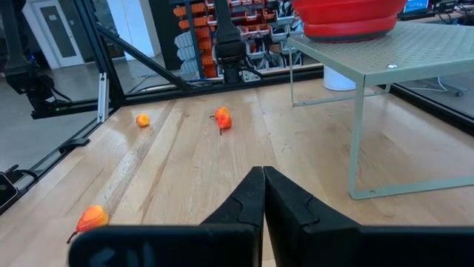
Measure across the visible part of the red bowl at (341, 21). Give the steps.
Physical size ~ 13.6 cm
Edges: (303, 20), (395, 20)
Size in pixels = 395 - 303 = 92 px
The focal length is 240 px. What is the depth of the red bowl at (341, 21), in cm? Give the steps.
Depth = focal length * physical size / size in pixels = 240 * 13.6 / 92 = 35.5 cm
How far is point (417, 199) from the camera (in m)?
0.275
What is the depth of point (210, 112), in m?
0.609
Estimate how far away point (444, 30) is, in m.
0.347
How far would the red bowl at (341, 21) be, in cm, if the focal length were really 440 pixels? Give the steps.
Depth = focal length * physical size / size in pixels = 440 * 13.6 / 92 = 65.0 cm
